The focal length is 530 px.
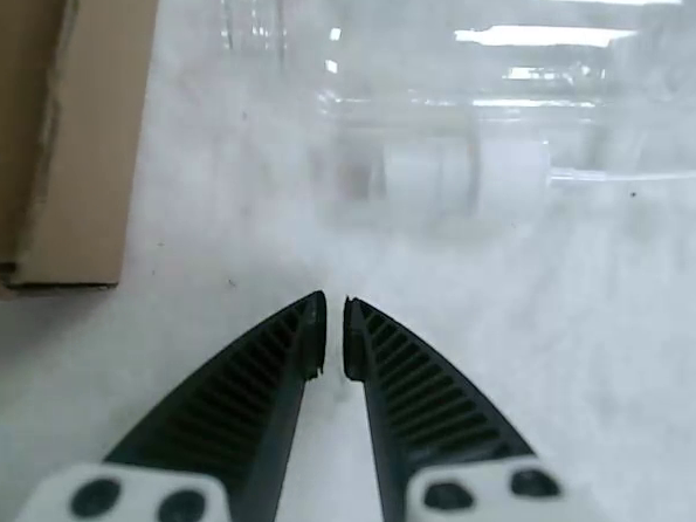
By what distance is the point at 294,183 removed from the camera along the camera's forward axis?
0.472 ft

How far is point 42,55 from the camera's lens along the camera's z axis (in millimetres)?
83

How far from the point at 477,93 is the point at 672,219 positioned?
0.067 metres

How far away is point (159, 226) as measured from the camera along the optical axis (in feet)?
0.461

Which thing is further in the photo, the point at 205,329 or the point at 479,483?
the point at 205,329

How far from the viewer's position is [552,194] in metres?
0.148

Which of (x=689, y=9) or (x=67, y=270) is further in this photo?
(x=689, y=9)

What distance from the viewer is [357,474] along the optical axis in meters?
0.139

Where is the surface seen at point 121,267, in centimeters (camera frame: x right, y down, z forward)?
(-5.9, 0.2, 14.0)

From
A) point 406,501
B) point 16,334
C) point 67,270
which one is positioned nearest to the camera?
point 406,501

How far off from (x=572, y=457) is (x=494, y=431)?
0.070 metres

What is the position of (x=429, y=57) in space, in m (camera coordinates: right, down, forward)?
(0.023, -0.057, 0.147)

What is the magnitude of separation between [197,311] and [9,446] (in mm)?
56

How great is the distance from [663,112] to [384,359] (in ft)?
0.371

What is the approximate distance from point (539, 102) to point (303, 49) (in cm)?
6.8

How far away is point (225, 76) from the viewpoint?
0.473ft

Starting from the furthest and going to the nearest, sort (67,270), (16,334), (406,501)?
(16,334) > (67,270) > (406,501)

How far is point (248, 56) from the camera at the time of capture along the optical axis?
0.473ft

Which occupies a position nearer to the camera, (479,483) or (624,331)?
(479,483)

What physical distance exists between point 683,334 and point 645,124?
6.1 cm

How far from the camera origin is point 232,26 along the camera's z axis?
0.144m

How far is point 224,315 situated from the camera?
140 mm

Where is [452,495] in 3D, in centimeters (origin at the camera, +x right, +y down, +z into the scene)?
(1.5, 3.4, 7.6)
